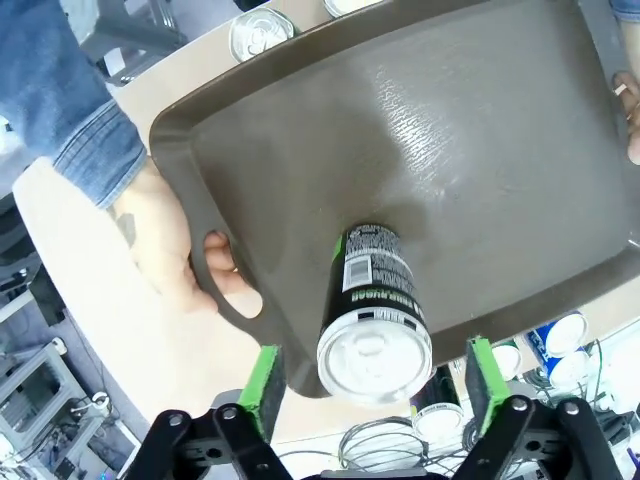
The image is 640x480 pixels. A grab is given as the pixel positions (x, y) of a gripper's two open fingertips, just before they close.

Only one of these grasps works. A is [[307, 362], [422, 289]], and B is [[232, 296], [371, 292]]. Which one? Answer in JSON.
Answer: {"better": "A", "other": "finger_hits_object"}

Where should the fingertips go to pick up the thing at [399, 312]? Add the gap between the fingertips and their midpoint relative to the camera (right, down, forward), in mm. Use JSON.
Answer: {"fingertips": [[301, 348], [442, 329]], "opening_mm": 83, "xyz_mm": [31, 56, 203]}

